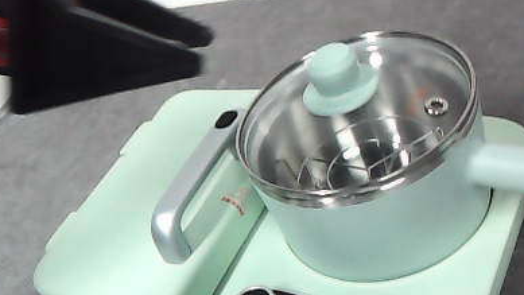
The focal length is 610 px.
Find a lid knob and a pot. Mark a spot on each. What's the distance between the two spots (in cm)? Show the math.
Lid knob: pixel (344, 84), depth: about 37.0 cm
Pot: pixel (365, 154), depth: about 40.0 cm
Offset in the image plane: about 4.5 cm
Depth offset = 40.0 - 37.0 = 3.0 cm
Distance = sqrt(offset in the image plane^2 + depth offset^2) = sqrt(4.5^2 + 3.0^2) = 5.4 cm
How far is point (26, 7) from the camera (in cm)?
27.7
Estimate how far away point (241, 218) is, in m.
0.476
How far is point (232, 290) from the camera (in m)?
0.453
